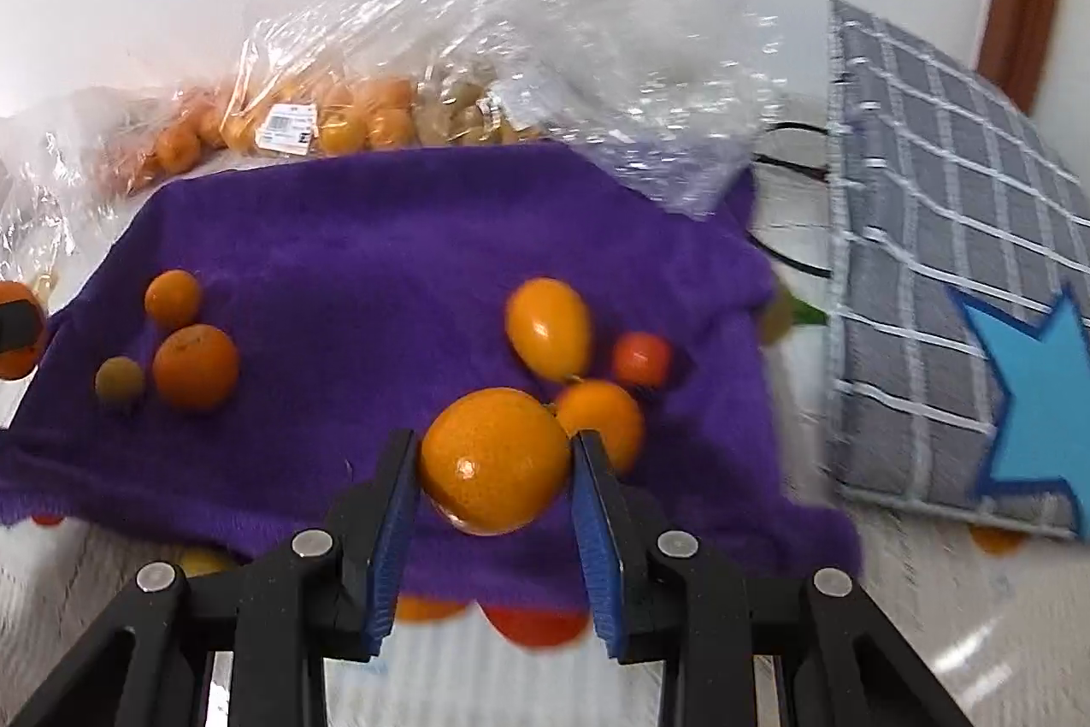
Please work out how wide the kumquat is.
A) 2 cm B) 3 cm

B

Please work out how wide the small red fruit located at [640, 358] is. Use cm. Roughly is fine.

2 cm

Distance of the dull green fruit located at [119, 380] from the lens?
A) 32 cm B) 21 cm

B

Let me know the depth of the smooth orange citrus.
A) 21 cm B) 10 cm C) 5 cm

B

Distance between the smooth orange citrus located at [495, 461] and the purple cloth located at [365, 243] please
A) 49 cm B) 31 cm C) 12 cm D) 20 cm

D

